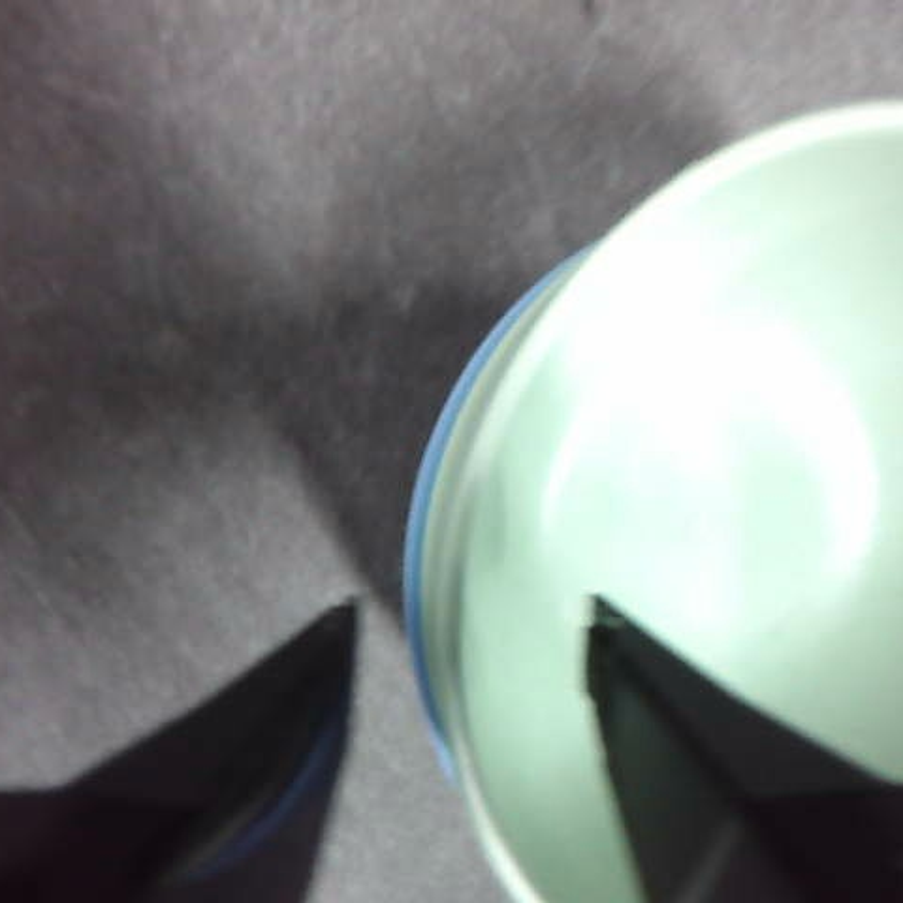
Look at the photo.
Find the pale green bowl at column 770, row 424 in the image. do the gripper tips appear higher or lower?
lower
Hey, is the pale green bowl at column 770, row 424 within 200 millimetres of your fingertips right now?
yes
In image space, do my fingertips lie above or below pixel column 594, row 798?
above
